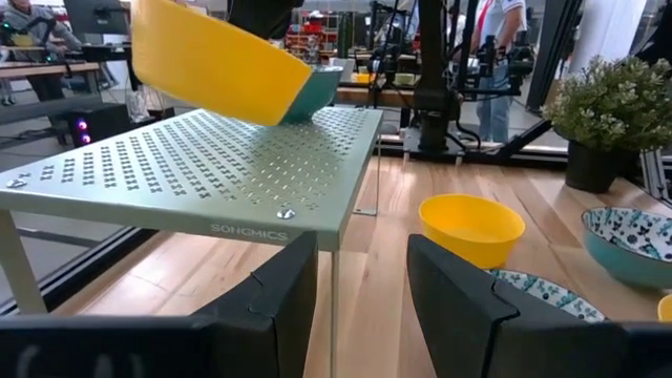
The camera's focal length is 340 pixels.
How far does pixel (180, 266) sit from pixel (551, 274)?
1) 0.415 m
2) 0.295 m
1
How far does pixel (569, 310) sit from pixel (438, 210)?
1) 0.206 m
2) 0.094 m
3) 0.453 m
1
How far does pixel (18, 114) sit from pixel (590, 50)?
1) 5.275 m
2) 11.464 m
1
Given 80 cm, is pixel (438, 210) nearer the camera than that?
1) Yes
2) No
1
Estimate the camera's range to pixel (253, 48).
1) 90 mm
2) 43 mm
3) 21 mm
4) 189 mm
4
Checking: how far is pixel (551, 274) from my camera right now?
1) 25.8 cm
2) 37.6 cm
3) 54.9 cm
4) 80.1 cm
2
